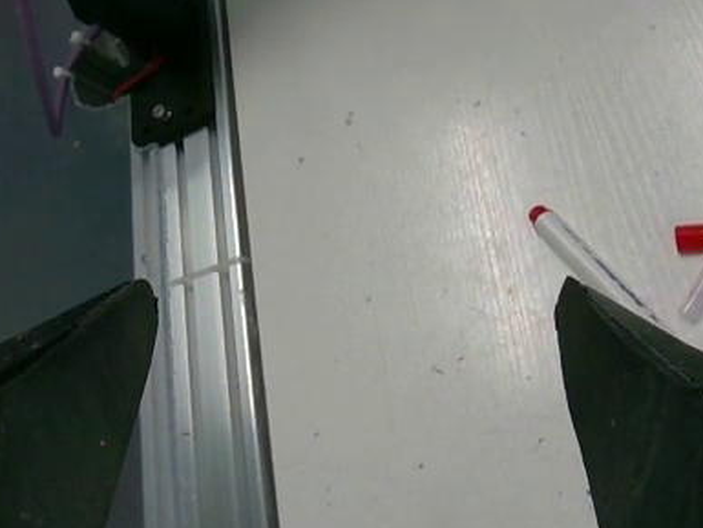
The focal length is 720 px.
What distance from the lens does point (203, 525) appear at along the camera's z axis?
1.409 feet

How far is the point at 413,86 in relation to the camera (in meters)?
0.42

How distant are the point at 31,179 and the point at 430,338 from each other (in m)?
0.38

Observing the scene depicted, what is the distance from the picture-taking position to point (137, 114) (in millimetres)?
523

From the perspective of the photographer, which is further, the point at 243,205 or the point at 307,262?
the point at 243,205

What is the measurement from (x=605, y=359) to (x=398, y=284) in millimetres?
281

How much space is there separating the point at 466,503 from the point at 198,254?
0.23 meters

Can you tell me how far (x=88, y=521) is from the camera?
0.12 meters

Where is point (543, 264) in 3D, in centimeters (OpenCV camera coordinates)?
(9.7, 0.0, 36.1)

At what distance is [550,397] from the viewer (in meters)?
0.34

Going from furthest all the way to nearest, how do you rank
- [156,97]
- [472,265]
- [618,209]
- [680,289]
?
1. [156,97]
2. [472,265]
3. [618,209]
4. [680,289]

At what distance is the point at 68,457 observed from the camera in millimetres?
114

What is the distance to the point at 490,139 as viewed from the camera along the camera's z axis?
1.277 feet

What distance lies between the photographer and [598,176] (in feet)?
1.16

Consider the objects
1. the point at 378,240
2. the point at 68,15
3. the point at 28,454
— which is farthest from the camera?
the point at 68,15

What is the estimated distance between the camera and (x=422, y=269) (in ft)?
1.29

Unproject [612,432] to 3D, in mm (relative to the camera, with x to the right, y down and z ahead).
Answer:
(42, 27, 115)

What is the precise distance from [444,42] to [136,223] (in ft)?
0.82

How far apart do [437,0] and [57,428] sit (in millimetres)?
380

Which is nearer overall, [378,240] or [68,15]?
[378,240]

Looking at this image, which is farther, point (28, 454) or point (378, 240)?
point (378, 240)

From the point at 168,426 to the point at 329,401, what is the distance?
11.5 cm

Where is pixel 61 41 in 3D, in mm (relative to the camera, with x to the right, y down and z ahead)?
(-249, -192, 610)
